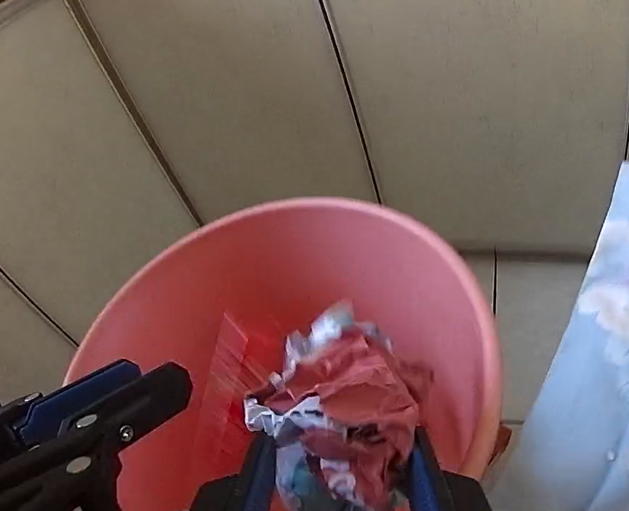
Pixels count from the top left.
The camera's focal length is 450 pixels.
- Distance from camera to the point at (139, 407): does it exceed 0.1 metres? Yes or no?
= Yes.
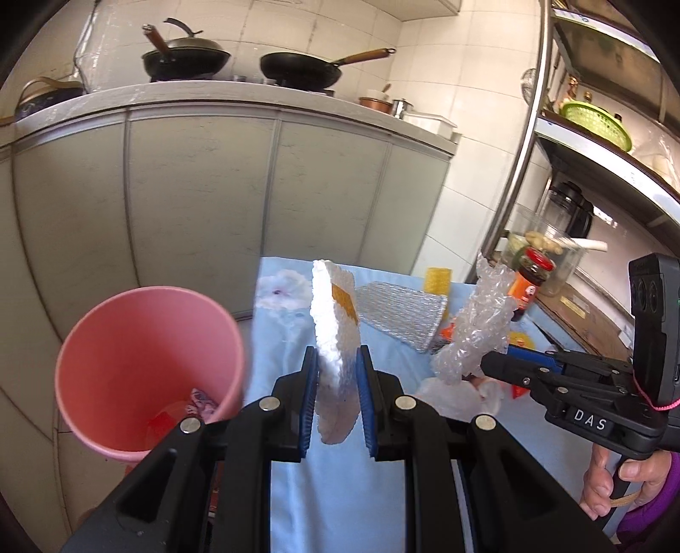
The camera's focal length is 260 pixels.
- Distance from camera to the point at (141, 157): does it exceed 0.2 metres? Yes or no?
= Yes.
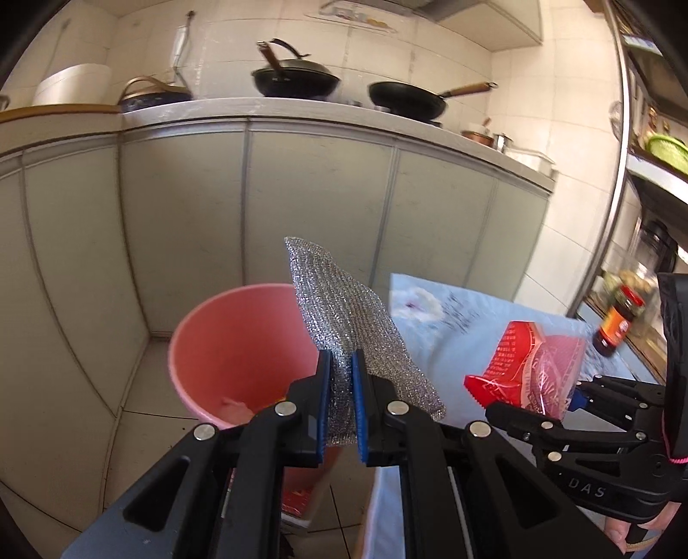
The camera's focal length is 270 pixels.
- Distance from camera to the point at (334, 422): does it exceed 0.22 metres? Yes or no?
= No.
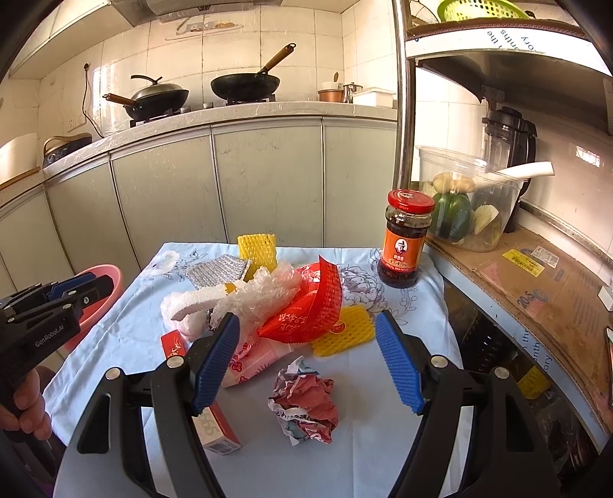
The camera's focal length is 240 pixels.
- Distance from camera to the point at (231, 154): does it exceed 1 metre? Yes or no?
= No.
